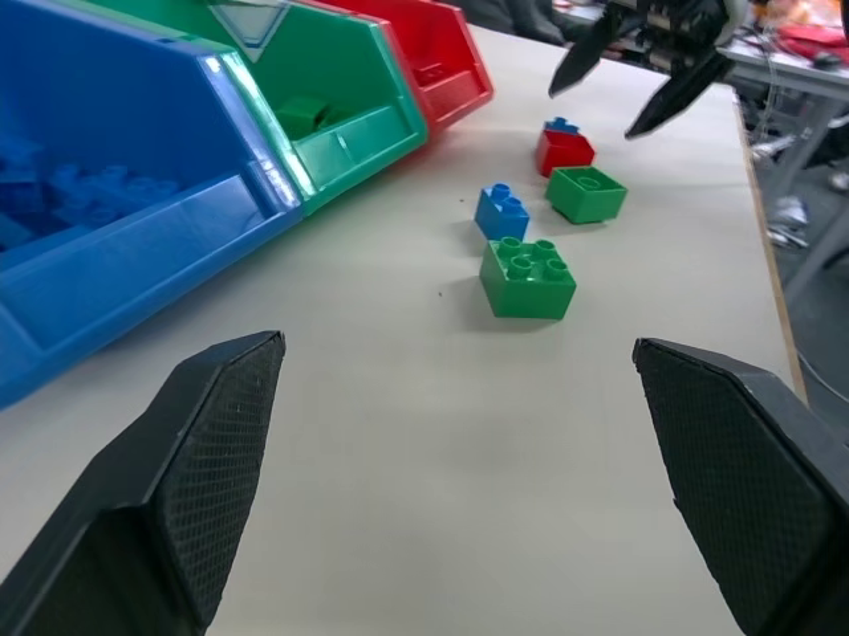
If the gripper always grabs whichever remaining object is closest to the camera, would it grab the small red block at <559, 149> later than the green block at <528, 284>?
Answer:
yes
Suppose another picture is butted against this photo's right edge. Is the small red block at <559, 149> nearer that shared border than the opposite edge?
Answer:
yes
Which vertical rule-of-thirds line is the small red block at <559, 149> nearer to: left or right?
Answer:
right
